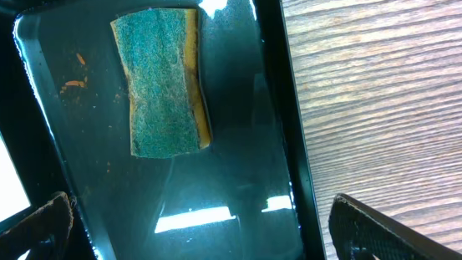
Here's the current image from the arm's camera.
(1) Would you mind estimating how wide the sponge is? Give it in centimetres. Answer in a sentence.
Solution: The span of the sponge from edge to edge is 4.7 centimeters.
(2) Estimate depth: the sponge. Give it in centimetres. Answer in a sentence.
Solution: The camera's distance to the sponge comes out to 17.2 centimeters.
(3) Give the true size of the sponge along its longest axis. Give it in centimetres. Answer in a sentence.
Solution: Taking its longest dimension, the sponge measures about 9.3 centimeters.
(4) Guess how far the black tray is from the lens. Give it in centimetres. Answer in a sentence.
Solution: Seen from the camera, the black tray lies at a depth of 21.0 centimeters.
